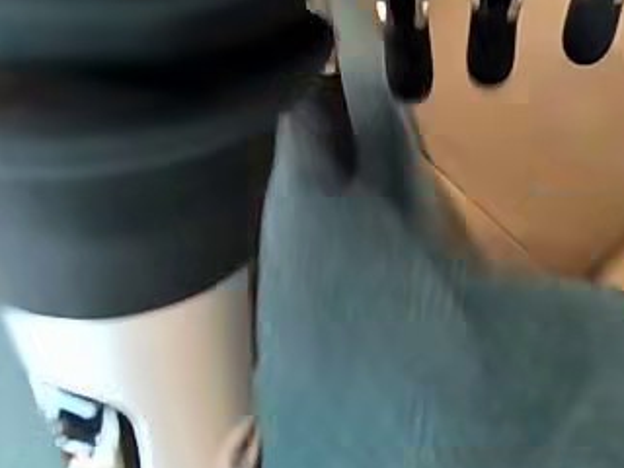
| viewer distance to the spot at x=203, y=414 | 67 millimetres. |
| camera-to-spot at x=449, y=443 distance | 139 millimetres. |
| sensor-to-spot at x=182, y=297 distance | 59 millimetres. |
